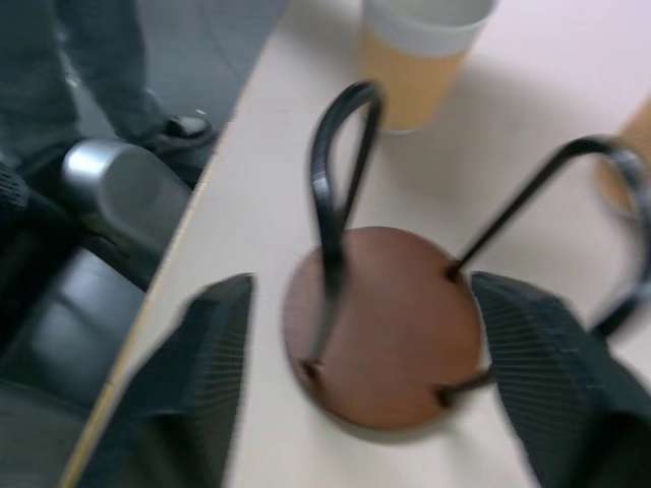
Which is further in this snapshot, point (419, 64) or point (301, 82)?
point (301, 82)

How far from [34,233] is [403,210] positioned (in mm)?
272

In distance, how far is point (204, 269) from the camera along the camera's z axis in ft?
0.709

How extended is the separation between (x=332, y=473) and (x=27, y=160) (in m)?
0.357

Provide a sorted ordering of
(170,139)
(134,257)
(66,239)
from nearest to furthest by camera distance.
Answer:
1. (66,239)
2. (134,257)
3. (170,139)

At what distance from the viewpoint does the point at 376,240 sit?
0.224 m

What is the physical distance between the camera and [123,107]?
956 mm

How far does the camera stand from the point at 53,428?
1.066ft

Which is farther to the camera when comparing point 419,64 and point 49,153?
point 49,153

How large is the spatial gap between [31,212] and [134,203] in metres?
0.085

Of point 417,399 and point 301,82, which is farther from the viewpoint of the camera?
point 301,82

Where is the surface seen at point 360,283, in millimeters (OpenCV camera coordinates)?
(21, 21, 212)

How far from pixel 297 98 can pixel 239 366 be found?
23.3 centimetres

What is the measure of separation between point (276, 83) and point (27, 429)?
326 mm

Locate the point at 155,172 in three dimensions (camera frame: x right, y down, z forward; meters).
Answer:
(-0.159, -0.069, 0.385)

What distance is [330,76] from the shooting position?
0.291m

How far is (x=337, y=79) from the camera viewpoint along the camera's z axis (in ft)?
0.954

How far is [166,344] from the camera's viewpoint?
0.070 metres

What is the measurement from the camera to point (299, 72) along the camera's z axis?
0.953 feet

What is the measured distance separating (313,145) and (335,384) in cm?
12.8

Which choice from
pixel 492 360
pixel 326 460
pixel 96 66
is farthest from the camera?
pixel 96 66

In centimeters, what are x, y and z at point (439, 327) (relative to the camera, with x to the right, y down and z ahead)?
(6.1, 4.3, 20.4)

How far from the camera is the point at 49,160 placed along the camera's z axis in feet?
1.118
